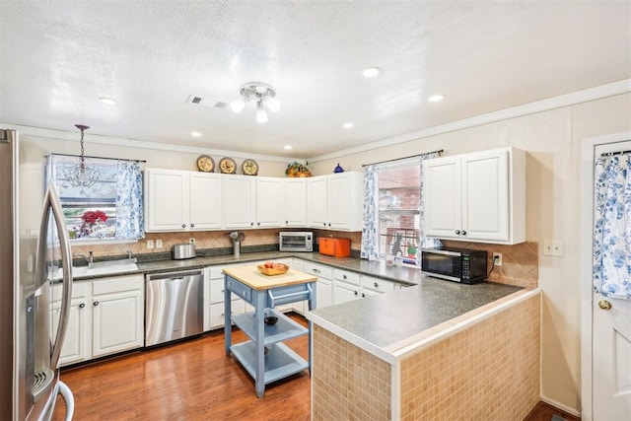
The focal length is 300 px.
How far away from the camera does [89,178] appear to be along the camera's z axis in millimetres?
3539

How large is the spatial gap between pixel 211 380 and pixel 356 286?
66.5 inches

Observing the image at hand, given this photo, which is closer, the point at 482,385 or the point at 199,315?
the point at 482,385

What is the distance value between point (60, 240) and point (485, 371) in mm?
2322

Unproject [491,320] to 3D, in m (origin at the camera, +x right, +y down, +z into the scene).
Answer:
(1.13, 0.71, 1.93)

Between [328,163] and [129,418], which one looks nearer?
[129,418]

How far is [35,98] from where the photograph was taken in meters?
2.31

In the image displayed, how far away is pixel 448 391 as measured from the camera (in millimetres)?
1619

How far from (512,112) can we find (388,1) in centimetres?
187

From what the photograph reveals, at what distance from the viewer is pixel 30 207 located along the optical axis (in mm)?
1019

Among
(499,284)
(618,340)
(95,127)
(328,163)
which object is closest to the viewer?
(618,340)

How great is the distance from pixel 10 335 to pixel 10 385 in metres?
0.16

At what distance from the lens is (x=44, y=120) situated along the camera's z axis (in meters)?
2.88

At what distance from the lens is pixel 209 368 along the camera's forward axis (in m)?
2.93

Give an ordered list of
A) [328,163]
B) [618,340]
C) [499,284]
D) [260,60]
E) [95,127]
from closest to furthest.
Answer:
[260,60], [618,340], [499,284], [95,127], [328,163]

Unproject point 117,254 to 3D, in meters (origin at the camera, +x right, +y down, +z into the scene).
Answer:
(-2.40, 0.54, 3.64)

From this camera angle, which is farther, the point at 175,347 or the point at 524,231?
the point at 175,347

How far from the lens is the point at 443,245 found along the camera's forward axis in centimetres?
308

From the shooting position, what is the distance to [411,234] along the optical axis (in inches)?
142

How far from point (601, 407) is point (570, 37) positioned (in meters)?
2.48

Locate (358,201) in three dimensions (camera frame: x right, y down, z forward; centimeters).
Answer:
(57, -12, 396)

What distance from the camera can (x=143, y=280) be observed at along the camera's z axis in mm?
3268

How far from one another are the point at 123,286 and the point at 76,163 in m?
1.55
